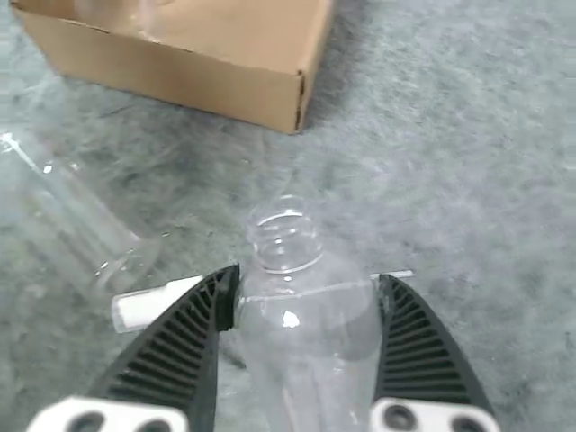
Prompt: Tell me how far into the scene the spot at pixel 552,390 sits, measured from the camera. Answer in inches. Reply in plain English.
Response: The distance between the lens and the spot at pixel 552,390 is 8in.

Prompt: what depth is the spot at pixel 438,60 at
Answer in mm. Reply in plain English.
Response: Measured from the camera, the spot at pixel 438,60 is 269mm away.

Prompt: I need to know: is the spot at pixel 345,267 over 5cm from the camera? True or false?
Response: True

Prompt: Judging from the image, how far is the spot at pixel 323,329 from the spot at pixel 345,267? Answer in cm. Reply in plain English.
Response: The Euclidean distance from the spot at pixel 323,329 to the spot at pixel 345,267 measures 2cm.

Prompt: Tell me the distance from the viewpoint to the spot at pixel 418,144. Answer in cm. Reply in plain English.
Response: The spot at pixel 418,144 is at a depth of 24cm.

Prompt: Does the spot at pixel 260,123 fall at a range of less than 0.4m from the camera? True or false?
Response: True

